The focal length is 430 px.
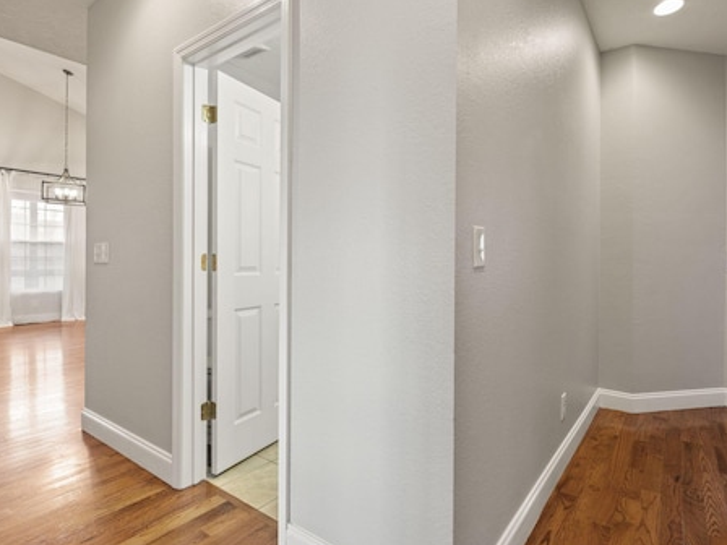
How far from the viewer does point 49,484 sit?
227cm

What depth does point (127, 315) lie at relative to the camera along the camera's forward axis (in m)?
2.50

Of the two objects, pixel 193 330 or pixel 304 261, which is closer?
pixel 304 261

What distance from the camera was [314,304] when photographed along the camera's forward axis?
1.54 m

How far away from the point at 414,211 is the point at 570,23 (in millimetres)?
1811

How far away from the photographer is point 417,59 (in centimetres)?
122

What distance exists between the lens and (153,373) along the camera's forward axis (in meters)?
2.31

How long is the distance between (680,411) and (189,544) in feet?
10.5

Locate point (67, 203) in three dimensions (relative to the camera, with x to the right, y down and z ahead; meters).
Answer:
(-4.36, -1.04, 6.90)

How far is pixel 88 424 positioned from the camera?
2853 mm

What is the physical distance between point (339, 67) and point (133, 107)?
60.7 inches

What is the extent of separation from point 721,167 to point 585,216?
140cm

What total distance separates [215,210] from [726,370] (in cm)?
369

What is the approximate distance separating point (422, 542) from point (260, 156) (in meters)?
2.03

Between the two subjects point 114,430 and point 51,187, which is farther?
point 51,187

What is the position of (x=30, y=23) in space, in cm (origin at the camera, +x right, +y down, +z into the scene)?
(-220, -167, 309)

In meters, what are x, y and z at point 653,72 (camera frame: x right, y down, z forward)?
(2.10, -1.45, 2.89)

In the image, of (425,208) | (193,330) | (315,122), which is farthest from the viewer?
(193,330)

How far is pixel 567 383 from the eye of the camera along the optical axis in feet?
7.43

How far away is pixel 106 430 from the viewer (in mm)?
2677

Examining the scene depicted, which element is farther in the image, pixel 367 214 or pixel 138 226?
pixel 138 226

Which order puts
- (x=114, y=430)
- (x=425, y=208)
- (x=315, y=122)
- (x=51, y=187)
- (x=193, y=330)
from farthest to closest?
1. (x=51, y=187)
2. (x=114, y=430)
3. (x=193, y=330)
4. (x=315, y=122)
5. (x=425, y=208)

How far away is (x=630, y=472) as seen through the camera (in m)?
2.14
